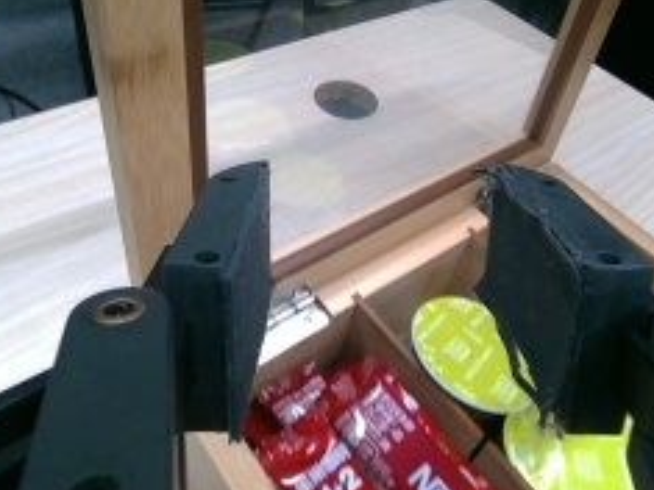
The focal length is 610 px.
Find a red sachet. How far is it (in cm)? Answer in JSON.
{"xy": [435, 483], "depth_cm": 18.9}
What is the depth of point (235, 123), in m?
0.18
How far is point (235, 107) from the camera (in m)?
0.18
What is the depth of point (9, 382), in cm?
27.2
